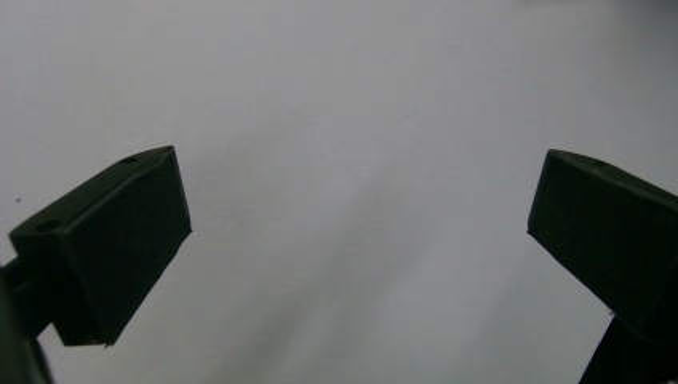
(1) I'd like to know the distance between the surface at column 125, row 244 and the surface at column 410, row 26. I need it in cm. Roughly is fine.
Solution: ~25 cm
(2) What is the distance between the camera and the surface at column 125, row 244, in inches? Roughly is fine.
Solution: ~3 in
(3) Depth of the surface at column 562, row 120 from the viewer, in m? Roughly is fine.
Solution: ~0.22 m
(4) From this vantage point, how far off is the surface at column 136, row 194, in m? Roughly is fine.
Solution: ~0.07 m
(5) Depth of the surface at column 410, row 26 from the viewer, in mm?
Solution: ~257 mm
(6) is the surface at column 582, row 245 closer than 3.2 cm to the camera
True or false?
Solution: false
